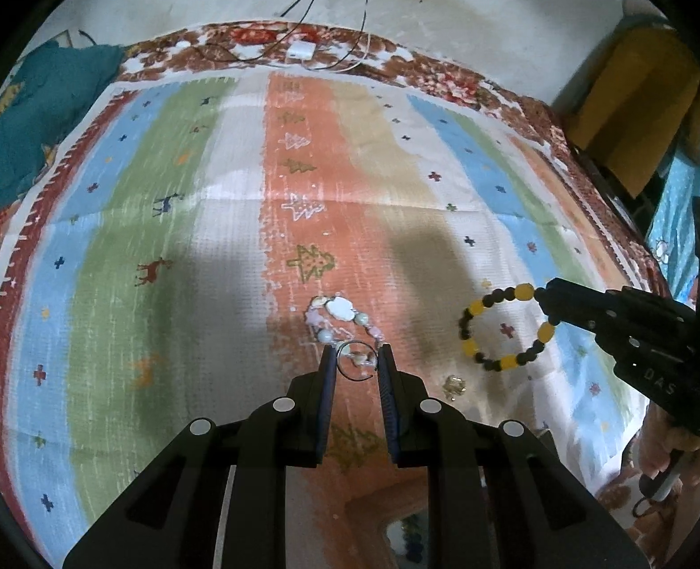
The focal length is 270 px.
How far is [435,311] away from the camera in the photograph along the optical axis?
242 mm

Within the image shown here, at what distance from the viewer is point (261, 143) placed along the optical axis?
30.4 cm

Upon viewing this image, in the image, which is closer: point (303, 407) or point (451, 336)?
point (303, 407)

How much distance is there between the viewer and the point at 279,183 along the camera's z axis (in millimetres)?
272

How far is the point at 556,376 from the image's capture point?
0.234m

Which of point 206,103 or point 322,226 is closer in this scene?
point 322,226

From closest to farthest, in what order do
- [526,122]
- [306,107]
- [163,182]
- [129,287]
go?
[129,287] → [163,182] → [306,107] → [526,122]

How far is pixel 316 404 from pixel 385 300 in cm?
15.9

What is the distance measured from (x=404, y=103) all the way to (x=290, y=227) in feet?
1.507

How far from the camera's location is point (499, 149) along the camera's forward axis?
1.746 feet

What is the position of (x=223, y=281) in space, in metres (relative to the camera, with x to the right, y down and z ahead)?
(-0.101, -0.002, 0.202)

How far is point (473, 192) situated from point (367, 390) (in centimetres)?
33.0

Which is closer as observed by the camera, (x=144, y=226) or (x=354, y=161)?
(x=144, y=226)

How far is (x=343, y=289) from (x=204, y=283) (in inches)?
4.54

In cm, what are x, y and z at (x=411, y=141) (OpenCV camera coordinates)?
(10.1, -23.9, 40.4)

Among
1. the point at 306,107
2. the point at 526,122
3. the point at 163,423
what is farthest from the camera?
the point at 526,122

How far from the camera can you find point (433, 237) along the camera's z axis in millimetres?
292

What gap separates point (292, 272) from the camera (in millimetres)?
224

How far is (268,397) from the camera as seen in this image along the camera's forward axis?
0.167m

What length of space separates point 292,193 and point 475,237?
22.2cm

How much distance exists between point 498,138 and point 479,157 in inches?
9.65

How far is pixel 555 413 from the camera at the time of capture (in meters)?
0.207

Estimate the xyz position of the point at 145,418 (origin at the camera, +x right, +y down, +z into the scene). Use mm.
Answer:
(-140, 90, 131)
